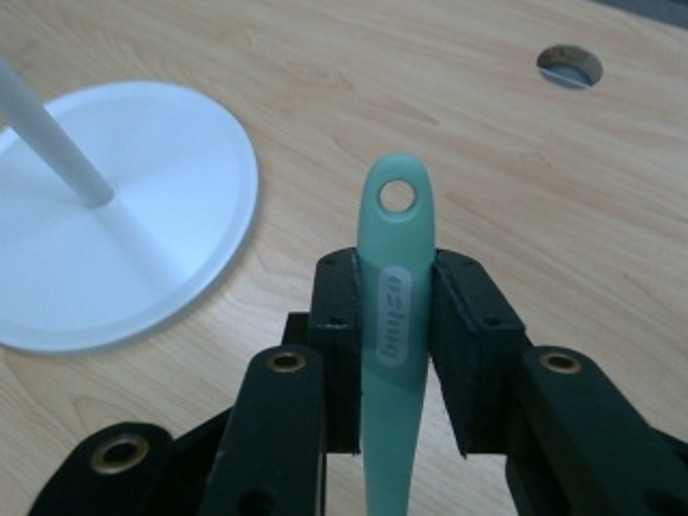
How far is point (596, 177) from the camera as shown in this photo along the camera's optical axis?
30.3 centimetres

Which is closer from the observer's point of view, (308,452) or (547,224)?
(308,452)

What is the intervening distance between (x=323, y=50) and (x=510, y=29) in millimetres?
153

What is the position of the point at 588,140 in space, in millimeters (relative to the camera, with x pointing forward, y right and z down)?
(317, 168, -81)

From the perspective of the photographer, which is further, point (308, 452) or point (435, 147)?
point (435, 147)

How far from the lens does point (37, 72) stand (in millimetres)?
377

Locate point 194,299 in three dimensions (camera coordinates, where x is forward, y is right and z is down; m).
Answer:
(0.270, -0.086, 0.024)

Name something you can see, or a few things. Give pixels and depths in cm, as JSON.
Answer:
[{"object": "teal utensil", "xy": [394, 291], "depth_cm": 10.1}, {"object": "hook stand", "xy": [102, 216], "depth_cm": 29.7}]

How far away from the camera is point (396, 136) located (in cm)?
32.7

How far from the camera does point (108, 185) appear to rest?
300mm

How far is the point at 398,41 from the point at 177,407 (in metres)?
0.311

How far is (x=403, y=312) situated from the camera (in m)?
0.104

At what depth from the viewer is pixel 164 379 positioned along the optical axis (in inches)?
10.13

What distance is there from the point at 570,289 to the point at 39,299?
0.310m

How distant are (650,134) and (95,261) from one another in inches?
14.73

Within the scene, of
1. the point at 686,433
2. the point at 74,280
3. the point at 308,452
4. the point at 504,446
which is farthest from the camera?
the point at 74,280

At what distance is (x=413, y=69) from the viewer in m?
0.357

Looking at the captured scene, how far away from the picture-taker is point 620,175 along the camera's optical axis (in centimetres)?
30.3
